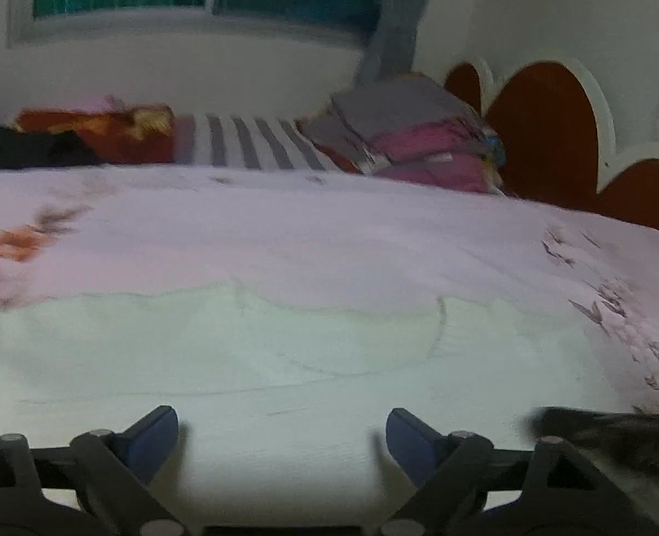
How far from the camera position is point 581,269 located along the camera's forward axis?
0.429 m

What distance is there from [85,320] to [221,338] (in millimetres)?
78

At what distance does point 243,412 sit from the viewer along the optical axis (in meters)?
0.175

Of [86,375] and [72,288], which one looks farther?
[72,288]

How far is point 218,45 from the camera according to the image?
1.483 meters

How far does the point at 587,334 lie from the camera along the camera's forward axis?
0.318 metres

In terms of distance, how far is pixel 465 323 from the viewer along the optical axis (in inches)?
10.80

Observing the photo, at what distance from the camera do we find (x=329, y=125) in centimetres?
153.5

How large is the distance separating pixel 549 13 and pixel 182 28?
145.7cm

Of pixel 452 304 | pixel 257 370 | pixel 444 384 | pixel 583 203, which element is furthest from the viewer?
pixel 583 203

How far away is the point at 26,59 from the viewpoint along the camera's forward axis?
1.177 metres

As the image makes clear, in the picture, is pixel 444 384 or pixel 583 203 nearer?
pixel 444 384

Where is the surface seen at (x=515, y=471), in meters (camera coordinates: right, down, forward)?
(0.048, 0.048, 0.085)

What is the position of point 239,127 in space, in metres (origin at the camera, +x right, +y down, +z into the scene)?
(-0.337, -0.557, 1.509)

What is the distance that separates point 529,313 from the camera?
306mm

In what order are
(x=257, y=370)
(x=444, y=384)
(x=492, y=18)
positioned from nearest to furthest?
(x=257, y=370)
(x=444, y=384)
(x=492, y=18)

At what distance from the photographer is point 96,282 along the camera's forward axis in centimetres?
22.2

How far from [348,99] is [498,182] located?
651 mm

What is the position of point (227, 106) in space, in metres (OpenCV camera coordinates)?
(-0.420, -0.701, 1.623)

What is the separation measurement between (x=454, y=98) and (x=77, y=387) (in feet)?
5.094

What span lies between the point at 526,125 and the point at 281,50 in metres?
1.032

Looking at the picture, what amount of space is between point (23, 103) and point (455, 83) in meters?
1.898

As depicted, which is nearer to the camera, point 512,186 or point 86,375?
point 86,375
